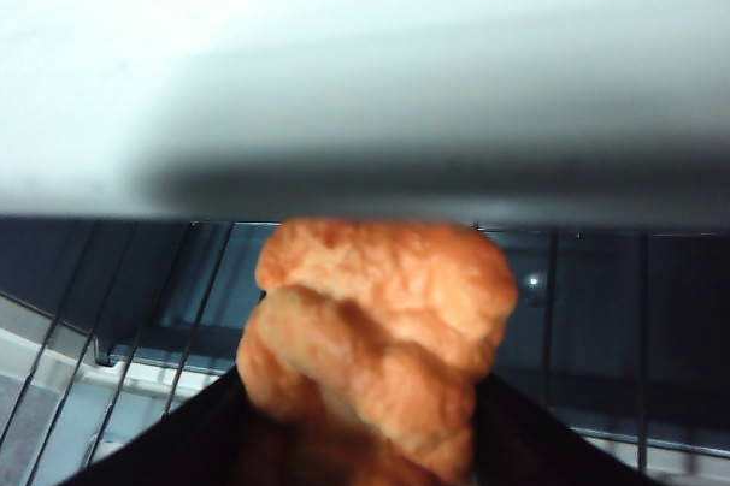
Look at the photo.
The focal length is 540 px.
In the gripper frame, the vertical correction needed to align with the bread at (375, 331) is 25 mm up.
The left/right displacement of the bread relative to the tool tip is 3 mm right.
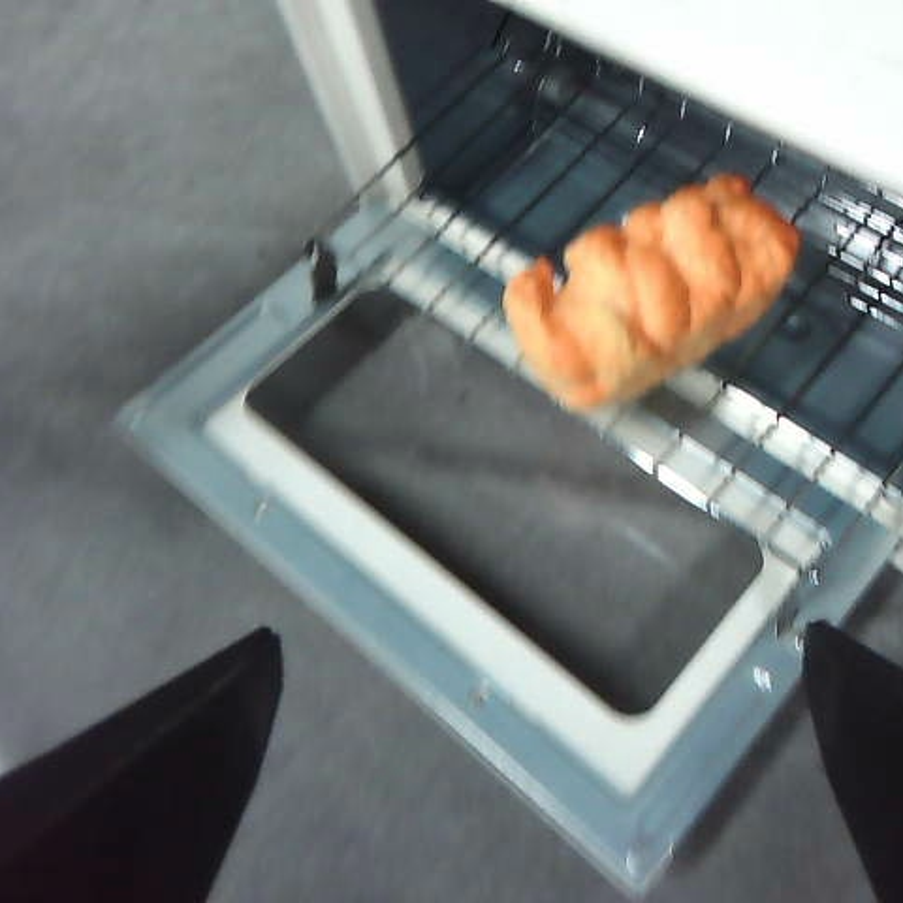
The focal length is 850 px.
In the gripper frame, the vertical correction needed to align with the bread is 20 mm up.
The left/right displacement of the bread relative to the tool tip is 42 mm right.
